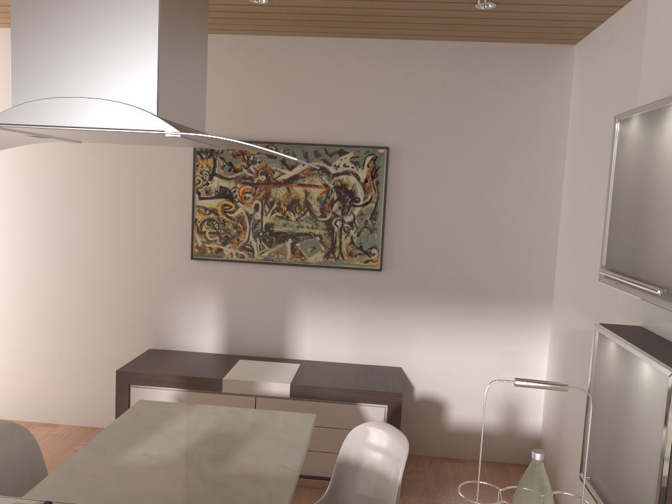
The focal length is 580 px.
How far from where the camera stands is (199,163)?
12.6 ft

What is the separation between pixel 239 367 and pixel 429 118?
1.97 m

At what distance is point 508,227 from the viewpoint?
12.2ft

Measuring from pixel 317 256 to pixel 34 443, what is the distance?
203 cm

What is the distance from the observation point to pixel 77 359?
4.05 meters

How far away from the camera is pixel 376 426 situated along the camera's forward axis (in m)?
2.26

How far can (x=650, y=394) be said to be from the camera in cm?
168

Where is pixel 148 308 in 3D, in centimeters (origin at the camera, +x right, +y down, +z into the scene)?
(-128, 38, 397)

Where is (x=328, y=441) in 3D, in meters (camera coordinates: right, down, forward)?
(-0.04, 1.11, 3.39)

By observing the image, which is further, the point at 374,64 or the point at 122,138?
the point at 374,64

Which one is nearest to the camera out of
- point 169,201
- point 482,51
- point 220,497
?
point 220,497

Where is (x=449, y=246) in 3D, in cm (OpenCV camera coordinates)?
(73, -4, 376)

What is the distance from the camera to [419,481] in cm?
355

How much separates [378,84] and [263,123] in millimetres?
780

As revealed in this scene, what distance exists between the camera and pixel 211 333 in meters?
3.95

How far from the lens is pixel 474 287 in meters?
3.77

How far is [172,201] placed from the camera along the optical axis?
153 inches

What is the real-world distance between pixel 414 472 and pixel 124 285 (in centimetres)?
228

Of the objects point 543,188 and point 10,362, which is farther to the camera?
point 10,362

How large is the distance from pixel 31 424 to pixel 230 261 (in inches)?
72.7

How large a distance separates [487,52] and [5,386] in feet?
13.1

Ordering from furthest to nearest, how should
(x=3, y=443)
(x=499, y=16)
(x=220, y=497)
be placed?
(x=499, y=16), (x=3, y=443), (x=220, y=497)

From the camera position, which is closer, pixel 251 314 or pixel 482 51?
pixel 482 51
